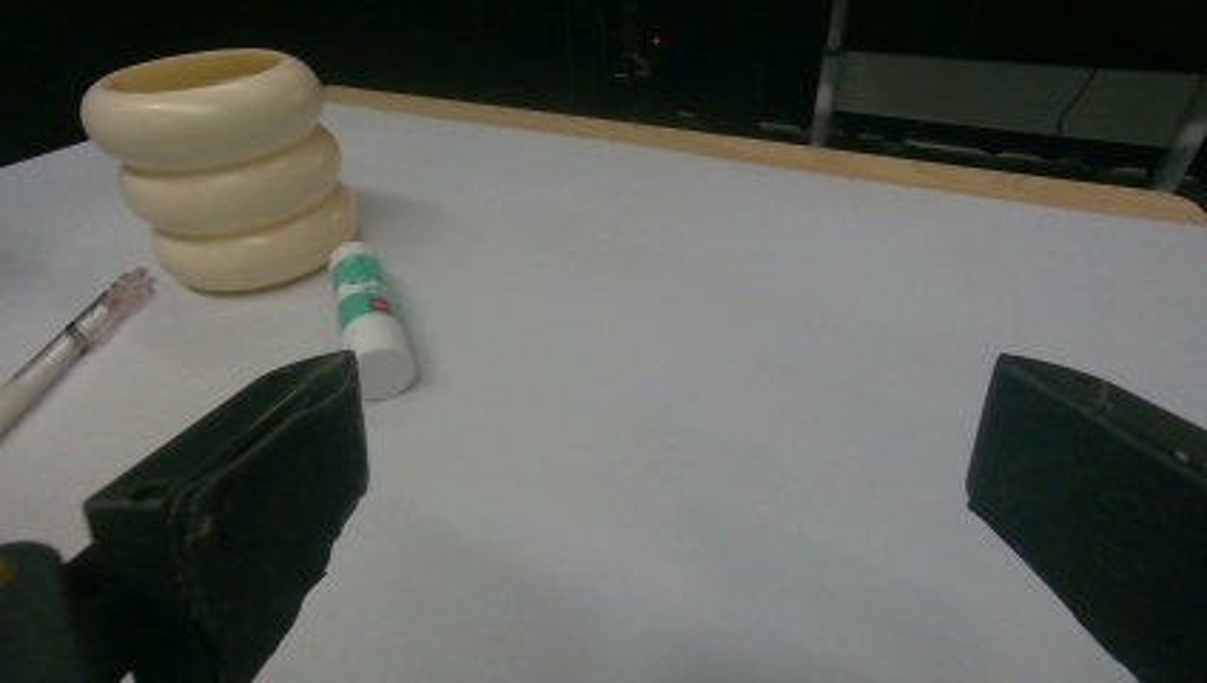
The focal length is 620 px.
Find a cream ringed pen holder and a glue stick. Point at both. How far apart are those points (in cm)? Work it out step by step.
Cream ringed pen holder: pixel (203, 120), depth ≈ 26.2 cm
Glue stick: pixel (371, 328), depth ≈ 24.6 cm
Offset across the image ≈ 11.9 cm
Depth offset = 26.2 - 24.6 = 1.6 cm
Straight-line distance = √(offset across the image² + depth offset²) = √(11.9² + 1.6²) = 12.0 cm
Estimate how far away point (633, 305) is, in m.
0.29
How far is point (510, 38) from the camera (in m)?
1.53
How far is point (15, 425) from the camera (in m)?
0.25
